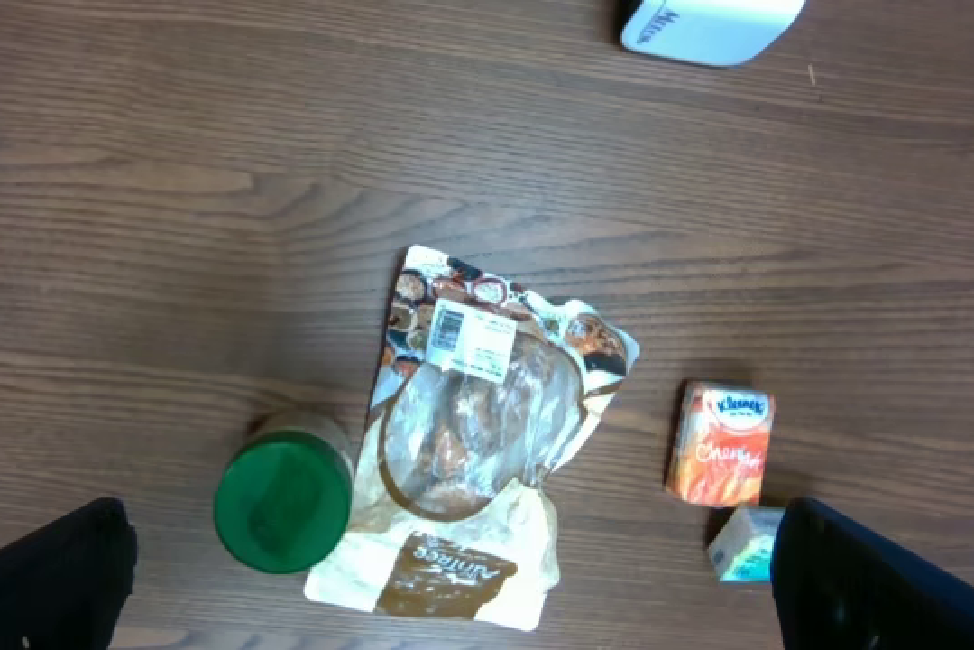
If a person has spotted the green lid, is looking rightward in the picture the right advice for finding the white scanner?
yes
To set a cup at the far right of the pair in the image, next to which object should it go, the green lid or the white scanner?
the white scanner
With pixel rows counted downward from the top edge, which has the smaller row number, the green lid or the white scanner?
the white scanner
